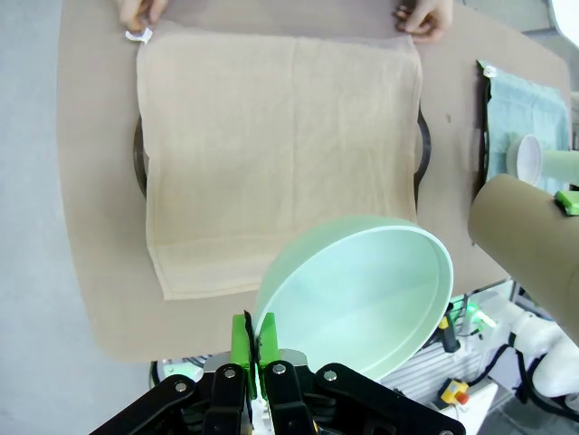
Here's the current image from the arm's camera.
foreground pick, the surface at column 201, row 157 vs the surface at column 235, row 387 = the surface at column 235, row 387
farther item, the surface at column 149, row 73 vs the surface at column 54, row 23 = the surface at column 54, row 23
Euclidean distance the surface at column 115, row 372 to the surface at column 133, row 48 = 1512 millimetres
3D dist the surface at column 206, row 100 to the surface at column 149, row 73 = 80 millimetres
estimated 3D distance, the surface at column 54, row 23 to the surface at column 235, row 387 = 1508 millimetres
the surface at column 206, row 100 or the surface at column 115, row 372 in front = the surface at column 206, row 100
the surface at column 133, row 48 z-depth = 345 millimetres
